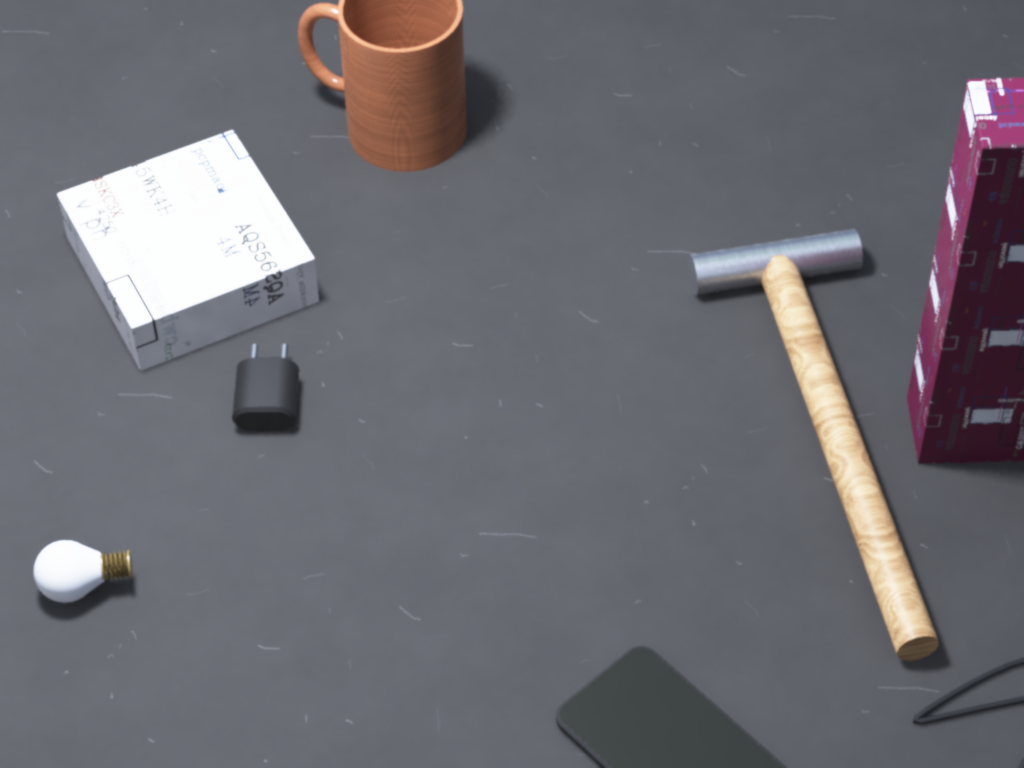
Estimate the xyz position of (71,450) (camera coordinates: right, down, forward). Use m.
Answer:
(-0.272, 0.041, 1.461)

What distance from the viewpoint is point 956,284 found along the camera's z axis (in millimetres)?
1319

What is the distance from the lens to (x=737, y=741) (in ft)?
4.32

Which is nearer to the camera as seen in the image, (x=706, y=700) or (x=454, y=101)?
(x=706, y=700)

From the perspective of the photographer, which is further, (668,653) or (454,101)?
(454,101)

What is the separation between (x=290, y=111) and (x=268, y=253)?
0.18 metres

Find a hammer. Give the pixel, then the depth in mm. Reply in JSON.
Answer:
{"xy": [829, 409], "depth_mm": 1444}

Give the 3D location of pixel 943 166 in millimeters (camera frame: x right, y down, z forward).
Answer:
(293, -148, 1608)

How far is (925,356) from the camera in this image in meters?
1.41

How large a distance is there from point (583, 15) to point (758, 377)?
0.35m

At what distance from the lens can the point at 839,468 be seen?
1420 millimetres

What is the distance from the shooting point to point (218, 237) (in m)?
1.51

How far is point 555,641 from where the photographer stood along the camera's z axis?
4.491ft

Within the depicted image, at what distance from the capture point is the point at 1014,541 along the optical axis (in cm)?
141.1

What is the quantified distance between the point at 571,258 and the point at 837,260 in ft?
0.57

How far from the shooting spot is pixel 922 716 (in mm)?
1332

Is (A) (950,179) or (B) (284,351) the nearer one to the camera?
(A) (950,179)

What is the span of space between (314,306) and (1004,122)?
0.49 meters

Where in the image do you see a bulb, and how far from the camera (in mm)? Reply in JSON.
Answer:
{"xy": [77, 570], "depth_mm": 1366}
